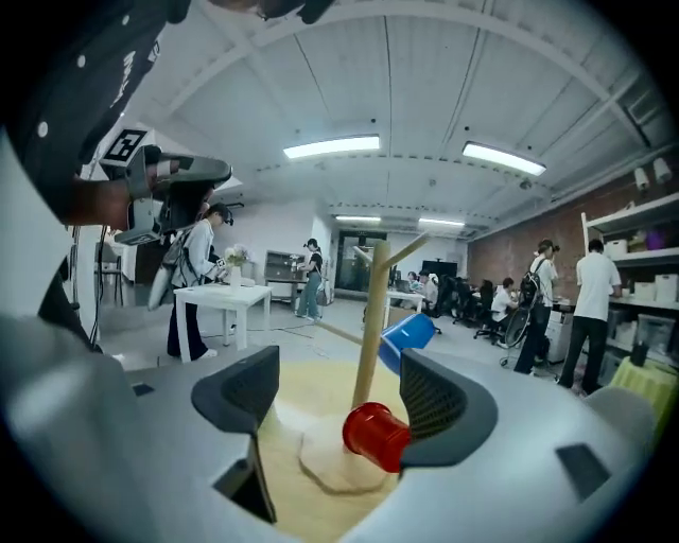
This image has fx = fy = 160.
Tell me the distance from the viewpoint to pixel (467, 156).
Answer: Estimated at 171.8 centimeters.
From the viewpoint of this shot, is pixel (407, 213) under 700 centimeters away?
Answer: Yep.
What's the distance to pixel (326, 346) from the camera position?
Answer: 209.5 centimeters.
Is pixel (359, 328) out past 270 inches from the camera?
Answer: Nope.
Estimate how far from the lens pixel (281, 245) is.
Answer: The depth is 412.8 centimeters.
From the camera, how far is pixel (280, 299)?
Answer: Pixel (280, 299) sits about 369.5 centimeters away.
